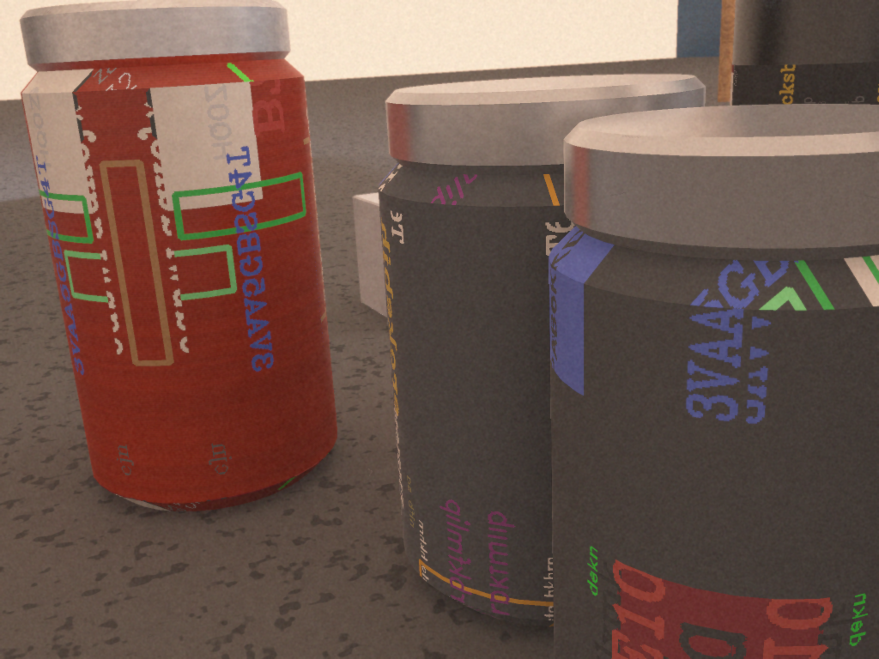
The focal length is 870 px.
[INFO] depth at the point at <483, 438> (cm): 17.5
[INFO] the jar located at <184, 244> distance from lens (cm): 22.1
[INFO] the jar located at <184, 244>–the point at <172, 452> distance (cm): 5.8
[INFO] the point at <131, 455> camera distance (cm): 24.0
